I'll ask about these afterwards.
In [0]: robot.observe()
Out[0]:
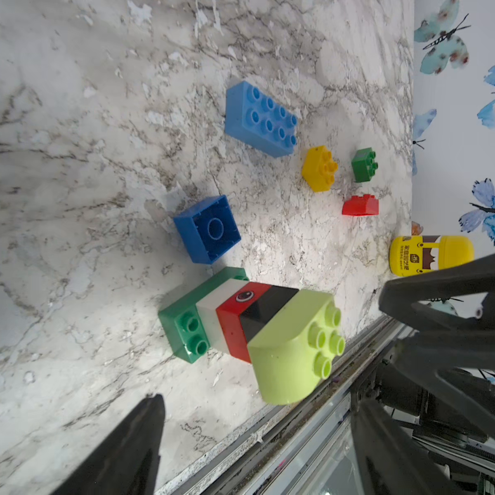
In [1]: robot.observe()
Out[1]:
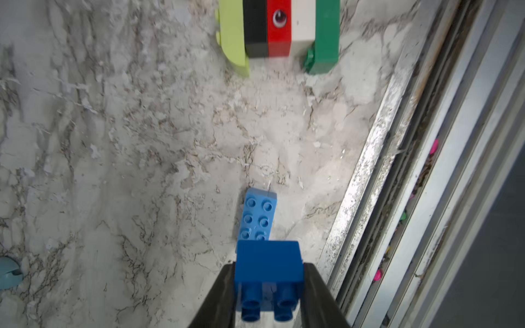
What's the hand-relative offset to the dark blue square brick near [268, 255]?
0.2 centimeters right, 1.7 centimeters up and 0.5 centimeters back
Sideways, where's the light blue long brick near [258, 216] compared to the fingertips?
0.6 centimeters left
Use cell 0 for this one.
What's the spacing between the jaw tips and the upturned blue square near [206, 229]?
about 10.7 centimeters
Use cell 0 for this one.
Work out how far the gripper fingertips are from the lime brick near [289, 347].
about 2.8 centimeters
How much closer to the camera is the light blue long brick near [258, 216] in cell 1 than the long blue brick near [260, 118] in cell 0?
3.0 centimeters
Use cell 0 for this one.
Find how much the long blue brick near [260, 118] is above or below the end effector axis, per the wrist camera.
7.7 centimeters up
